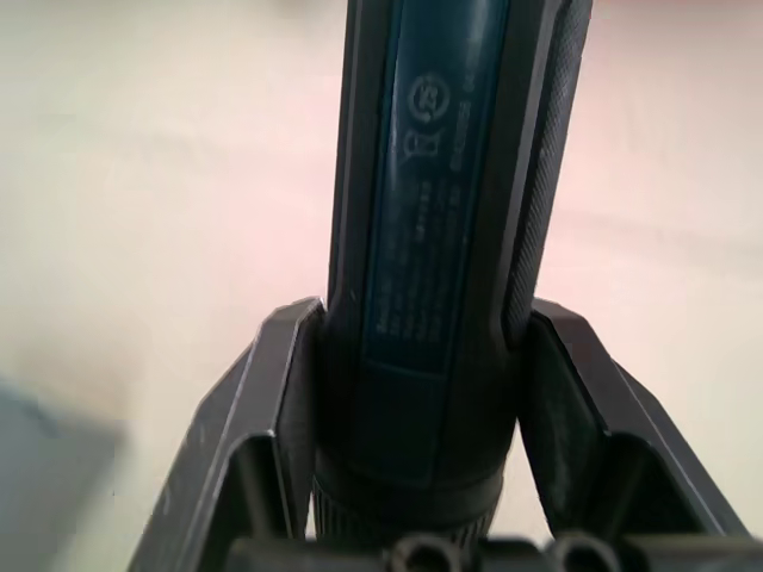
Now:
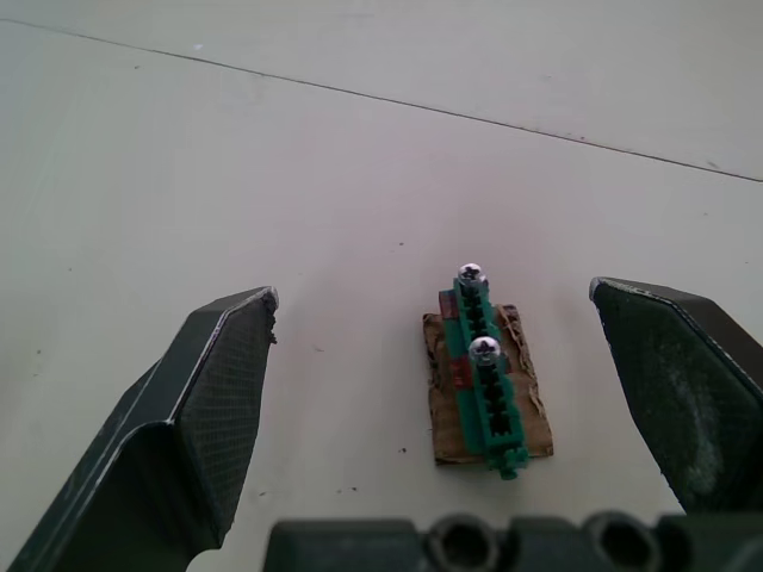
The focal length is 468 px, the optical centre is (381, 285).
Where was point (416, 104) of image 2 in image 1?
hidden
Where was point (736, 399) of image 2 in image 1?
on the gripper
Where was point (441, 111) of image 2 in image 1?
hidden
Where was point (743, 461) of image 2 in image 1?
on the gripper
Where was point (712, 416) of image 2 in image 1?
on the gripper
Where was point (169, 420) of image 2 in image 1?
on the gripper
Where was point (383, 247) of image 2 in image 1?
hidden
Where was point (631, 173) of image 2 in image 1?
hidden
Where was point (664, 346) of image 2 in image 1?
on the gripper
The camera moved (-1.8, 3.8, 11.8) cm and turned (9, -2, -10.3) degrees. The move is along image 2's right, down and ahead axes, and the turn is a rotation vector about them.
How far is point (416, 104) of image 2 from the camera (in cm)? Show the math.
In image 1: hidden, so can't triangulate
Estimated depth ≈ 18.6 cm
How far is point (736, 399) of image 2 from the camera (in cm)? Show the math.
In image 1: it moves with the camera, so can't triangulate
Estimated depth ≈ 6.0 cm
